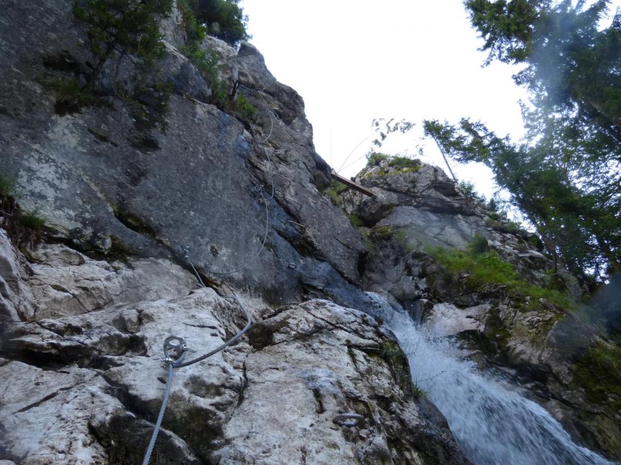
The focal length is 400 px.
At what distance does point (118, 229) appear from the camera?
5617 millimetres

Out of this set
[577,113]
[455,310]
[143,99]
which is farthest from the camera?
[577,113]

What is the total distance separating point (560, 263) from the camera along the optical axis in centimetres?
1465

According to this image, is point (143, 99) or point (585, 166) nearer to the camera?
point (143, 99)

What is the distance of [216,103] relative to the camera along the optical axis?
9069 millimetres

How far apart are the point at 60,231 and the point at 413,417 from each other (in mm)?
4743

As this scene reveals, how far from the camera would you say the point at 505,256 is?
13.5 metres

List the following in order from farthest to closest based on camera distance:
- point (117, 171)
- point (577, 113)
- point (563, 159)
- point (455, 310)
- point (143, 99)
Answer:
1. point (563, 159)
2. point (577, 113)
3. point (455, 310)
4. point (143, 99)
5. point (117, 171)

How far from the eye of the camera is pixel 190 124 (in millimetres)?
7918

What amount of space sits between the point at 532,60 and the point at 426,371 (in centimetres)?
1106

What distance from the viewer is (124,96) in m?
6.96

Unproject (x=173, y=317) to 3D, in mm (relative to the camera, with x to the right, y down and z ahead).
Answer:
(-1453, 905, 4251)

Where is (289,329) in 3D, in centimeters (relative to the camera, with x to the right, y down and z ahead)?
(-25, 117, 481)

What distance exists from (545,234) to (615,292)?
9.24 ft

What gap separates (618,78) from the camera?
36.7ft

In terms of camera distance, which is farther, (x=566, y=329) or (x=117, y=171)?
(x=566, y=329)

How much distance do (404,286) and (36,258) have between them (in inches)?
367

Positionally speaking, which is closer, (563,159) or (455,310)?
(455,310)

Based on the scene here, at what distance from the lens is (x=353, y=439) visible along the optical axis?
3.42 metres

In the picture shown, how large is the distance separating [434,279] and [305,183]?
179 inches

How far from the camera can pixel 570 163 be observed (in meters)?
15.3

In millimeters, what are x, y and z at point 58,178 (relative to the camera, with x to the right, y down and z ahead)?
(-3398, -724, 5380)

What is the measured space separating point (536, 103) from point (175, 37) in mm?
11657
